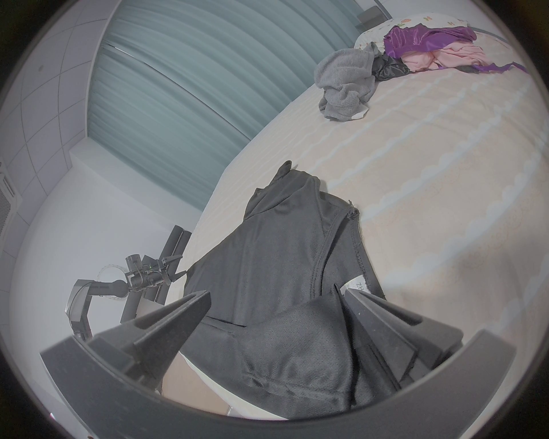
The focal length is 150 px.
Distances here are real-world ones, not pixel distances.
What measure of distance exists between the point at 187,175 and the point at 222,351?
2.28m

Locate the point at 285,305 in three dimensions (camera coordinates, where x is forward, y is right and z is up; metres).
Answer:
(0.160, 0.013, -0.102)

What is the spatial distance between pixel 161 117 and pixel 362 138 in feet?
6.80

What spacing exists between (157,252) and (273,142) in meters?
2.26

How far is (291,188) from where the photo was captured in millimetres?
264

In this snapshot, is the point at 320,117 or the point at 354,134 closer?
the point at 354,134

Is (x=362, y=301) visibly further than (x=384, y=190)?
No

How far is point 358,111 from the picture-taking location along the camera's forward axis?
232mm

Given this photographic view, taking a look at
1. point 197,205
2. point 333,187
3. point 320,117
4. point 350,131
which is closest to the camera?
point 333,187

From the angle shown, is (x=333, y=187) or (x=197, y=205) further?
(x=197, y=205)

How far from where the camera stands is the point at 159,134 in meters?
1.40

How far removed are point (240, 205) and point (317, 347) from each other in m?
0.43

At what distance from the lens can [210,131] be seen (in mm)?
1428

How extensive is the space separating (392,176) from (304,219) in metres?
0.13

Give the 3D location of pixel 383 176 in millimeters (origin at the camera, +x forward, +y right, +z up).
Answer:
(152, 134, 52)

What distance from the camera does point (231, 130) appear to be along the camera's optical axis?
1415 millimetres

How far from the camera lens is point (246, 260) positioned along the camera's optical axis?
27.3 cm

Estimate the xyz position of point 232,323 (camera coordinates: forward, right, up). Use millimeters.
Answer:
(203, -68, -168)

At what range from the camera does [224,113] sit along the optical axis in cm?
127.4

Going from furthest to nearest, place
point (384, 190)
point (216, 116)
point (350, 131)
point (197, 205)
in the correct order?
point (197, 205)
point (216, 116)
point (350, 131)
point (384, 190)

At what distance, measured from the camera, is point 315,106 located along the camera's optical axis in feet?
1.53

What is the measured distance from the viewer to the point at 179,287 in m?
0.58

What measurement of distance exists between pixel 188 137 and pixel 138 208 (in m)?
1.34
